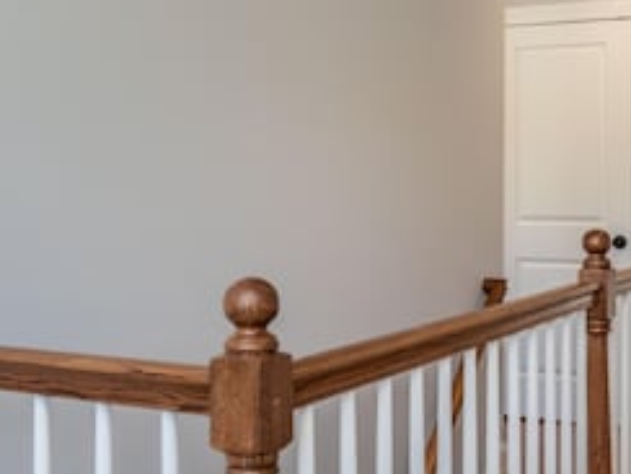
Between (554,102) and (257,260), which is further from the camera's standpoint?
(554,102)

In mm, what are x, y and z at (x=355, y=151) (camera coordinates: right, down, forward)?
(132, -275, 3396)

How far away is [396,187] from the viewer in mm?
3646

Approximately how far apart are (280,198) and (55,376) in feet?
5.08

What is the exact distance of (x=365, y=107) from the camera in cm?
345

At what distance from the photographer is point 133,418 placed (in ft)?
8.27

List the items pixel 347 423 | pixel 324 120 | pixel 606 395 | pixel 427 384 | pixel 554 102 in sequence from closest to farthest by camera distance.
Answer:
pixel 347 423, pixel 606 395, pixel 324 120, pixel 427 384, pixel 554 102

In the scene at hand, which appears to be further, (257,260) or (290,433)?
(257,260)

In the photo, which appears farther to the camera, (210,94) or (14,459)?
(210,94)

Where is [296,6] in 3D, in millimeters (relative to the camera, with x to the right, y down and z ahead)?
(-53, -667, 3064)

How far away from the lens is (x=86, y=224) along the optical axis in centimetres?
238

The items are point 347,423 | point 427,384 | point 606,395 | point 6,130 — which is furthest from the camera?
point 427,384

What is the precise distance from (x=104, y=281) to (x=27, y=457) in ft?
1.33

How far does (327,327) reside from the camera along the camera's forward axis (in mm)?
3257

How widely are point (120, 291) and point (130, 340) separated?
0.12 metres

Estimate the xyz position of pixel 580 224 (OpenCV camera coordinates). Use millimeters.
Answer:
(1321, -63, 5157)

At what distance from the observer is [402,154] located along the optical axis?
12.1ft

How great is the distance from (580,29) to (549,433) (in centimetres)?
314

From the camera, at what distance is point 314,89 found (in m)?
3.16

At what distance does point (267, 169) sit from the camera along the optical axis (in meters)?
2.96

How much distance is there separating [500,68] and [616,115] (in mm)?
895

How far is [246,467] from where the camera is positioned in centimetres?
134

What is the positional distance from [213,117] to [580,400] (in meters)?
1.17
